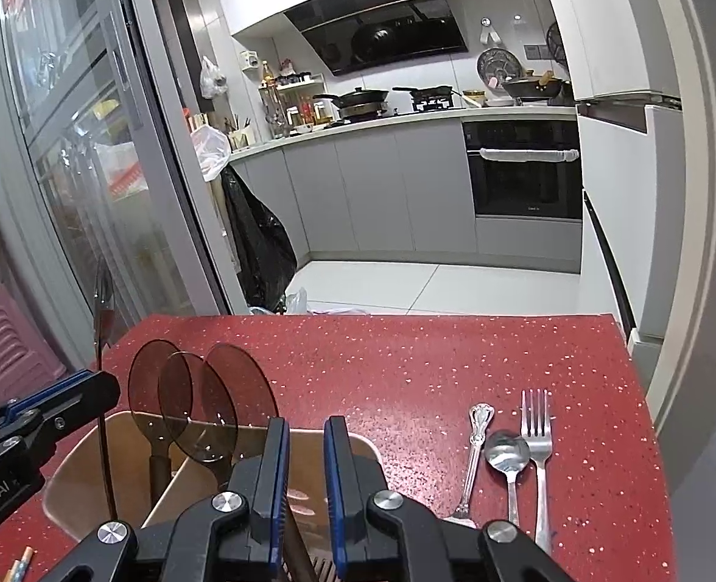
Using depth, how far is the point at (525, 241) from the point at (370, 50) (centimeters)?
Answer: 140.1cm
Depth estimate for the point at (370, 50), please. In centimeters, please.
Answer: 192.8cm
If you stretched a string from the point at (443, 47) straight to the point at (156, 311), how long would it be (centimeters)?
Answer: 198.5cm
